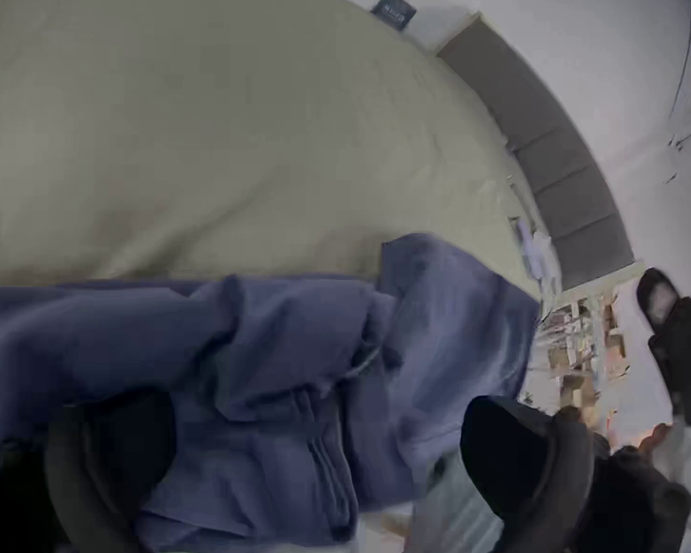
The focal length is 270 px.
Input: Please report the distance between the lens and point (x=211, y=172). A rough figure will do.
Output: 0.13 meters, roughly.
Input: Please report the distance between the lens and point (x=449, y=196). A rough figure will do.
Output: 0.33 meters, roughly.
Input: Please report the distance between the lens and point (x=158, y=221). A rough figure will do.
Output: 0.11 meters, roughly.
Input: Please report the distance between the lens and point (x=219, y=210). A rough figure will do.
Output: 0.13 meters, roughly.
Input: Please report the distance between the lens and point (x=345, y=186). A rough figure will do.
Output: 0.20 meters, roughly.
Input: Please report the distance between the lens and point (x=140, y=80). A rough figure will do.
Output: 0.11 meters, roughly.
